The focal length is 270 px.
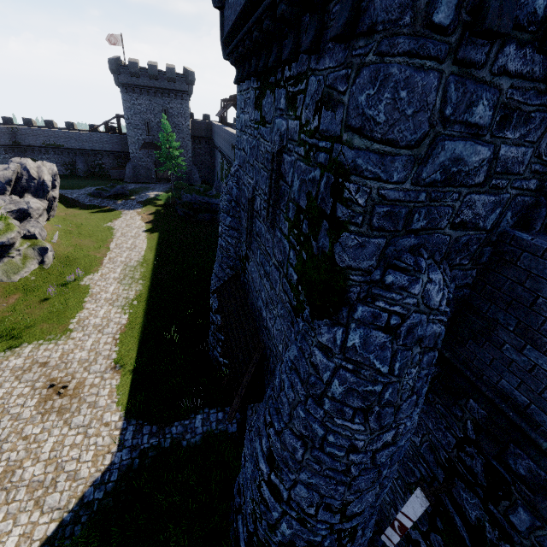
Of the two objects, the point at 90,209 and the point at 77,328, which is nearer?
the point at 77,328

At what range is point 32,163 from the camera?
24312mm

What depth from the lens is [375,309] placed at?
409 cm

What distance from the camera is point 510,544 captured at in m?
4.97

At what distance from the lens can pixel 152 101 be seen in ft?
141

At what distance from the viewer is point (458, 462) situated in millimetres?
5898

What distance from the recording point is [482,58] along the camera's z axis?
9.59 feet

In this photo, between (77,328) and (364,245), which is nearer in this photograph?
(364,245)

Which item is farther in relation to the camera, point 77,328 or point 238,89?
point 77,328

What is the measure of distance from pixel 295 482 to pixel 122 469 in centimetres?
814

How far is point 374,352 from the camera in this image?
4.06m

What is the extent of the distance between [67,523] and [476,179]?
14.1 meters

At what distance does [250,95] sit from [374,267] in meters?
7.28

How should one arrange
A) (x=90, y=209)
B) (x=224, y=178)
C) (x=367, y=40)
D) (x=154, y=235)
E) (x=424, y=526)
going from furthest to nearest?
(x=224, y=178)
(x=90, y=209)
(x=154, y=235)
(x=424, y=526)
(x=367, y=40)

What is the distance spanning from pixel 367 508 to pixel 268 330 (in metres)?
4.53

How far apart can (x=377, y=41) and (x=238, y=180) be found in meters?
8.65

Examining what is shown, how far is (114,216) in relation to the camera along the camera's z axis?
32.0 m

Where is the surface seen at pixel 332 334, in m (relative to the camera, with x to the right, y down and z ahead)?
(0.96, 0.99, 4.41)

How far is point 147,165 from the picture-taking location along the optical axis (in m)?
47.1

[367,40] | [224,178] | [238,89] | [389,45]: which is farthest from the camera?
[224,178]

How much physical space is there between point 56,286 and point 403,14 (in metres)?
23.5

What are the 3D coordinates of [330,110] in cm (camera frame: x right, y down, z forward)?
(81, -232, 390)

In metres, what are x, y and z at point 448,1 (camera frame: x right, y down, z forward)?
(1.64, -2.56, 2.57)
